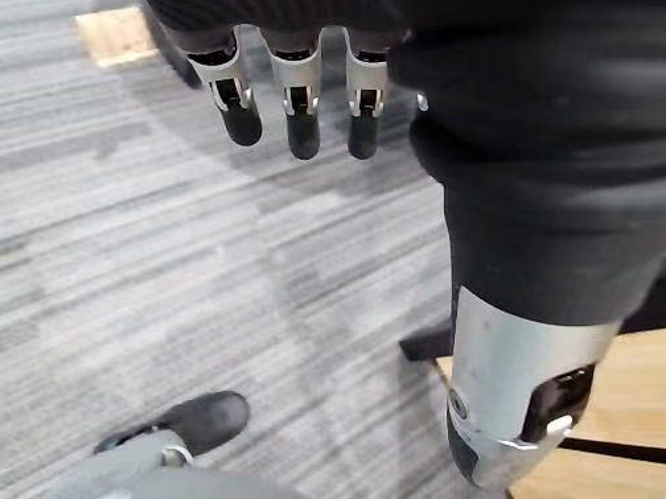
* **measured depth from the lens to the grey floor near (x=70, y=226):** 0.589 meters
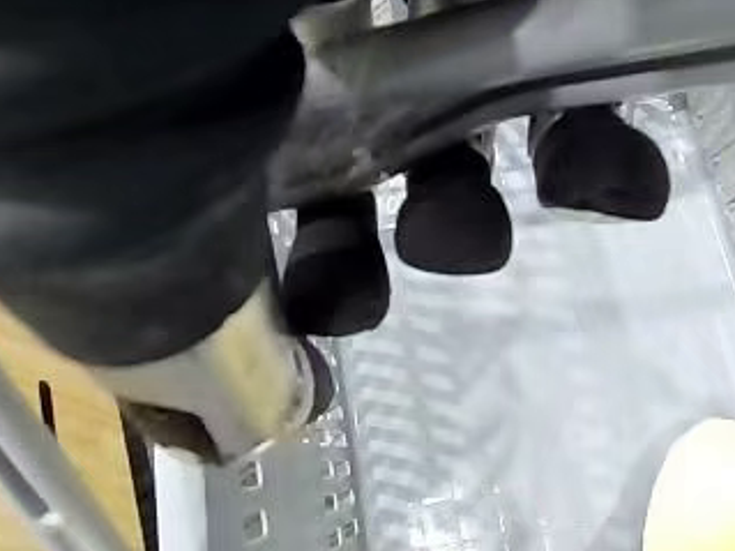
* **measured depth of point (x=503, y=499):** 0.336 meters
